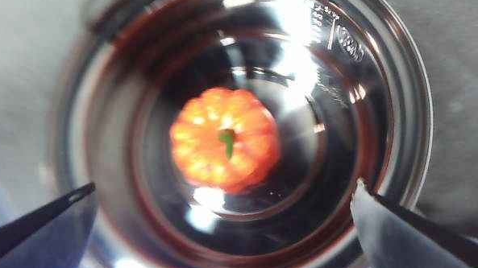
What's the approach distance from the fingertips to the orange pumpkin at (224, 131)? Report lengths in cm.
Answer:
11.1
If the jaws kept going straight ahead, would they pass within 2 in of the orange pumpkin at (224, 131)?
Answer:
Yes.
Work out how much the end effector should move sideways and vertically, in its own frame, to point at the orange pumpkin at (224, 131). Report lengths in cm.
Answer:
left 0.1; down 2.2
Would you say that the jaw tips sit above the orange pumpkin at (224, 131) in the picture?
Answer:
No.
